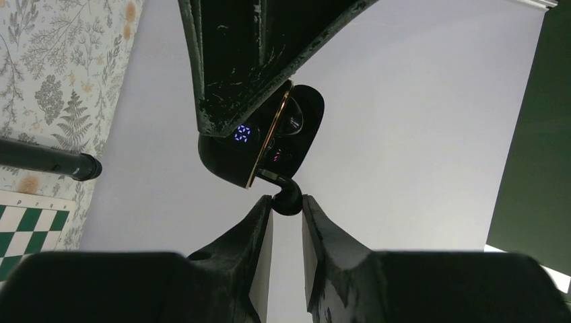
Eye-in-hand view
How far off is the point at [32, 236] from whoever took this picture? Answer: Approx. 19 inches.
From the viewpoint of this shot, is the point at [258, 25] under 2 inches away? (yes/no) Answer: No.
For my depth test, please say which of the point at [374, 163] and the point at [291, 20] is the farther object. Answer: The point at [374, 163].
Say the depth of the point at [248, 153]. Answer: Approx. 5 inches.
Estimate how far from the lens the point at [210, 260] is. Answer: Approx. 3 inches.
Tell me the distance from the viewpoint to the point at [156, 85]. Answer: Approx. 25 inches.
